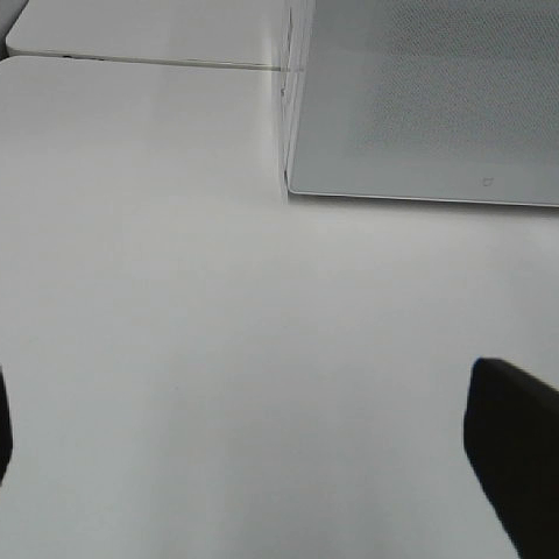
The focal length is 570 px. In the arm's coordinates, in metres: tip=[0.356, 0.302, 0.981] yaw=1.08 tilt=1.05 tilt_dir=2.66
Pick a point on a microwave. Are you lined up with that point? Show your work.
Microwave: at (453, 106)
Going straight down, the gripper lands: below the picture
Gap right in the picture ≈ 0.165 m
Gap up in the picture ≈ 0.315 m
Picture right, in the arm's axes = (cos(yaw), sin(yaw)) = (cos(1.08), sin(1.08)) = (0.471, 0.882)
Picture up, in the arm's axes = (-sin(yaw), cos(yaw)) = (-0.882, 0.471)
Move = gap right × picture right + gap up × picture up = 0.165 × (0.471, 0.882) + 0.315 × (-0.882, 0.471) = (-0.200, 0.294) m
Target = tip + move = (0.356, 0.302) + (-0.200, 0.294) = (0.156, 0.596) m
Length of the move = √((-0.200)² + 0.294²) = 0.356 m
Lined up (within 0.02 m)? 0.356 ≥ 0.02, so no
